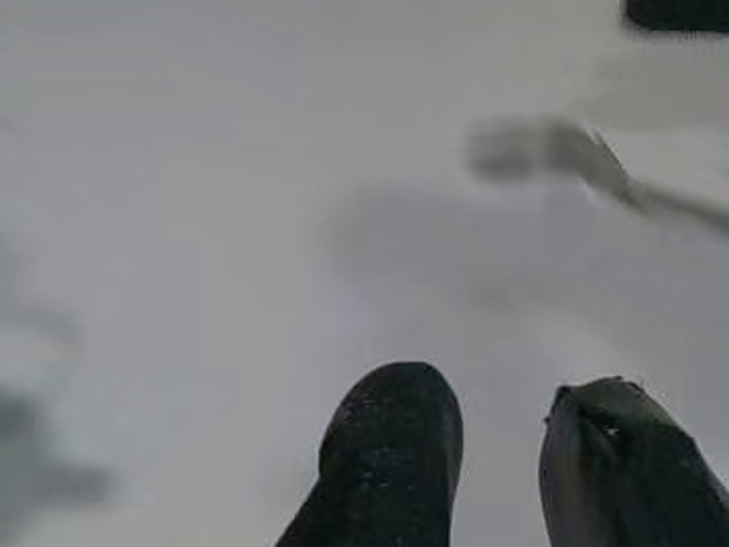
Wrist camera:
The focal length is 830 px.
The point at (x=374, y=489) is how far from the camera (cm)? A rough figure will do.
7 centimetres
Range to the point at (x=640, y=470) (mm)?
71 millimetres
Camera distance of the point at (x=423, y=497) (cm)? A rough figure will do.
7 centimetres
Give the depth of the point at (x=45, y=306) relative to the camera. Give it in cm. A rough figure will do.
29 centimetres
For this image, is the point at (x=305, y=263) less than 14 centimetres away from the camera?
No
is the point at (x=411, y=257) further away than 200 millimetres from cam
Yes
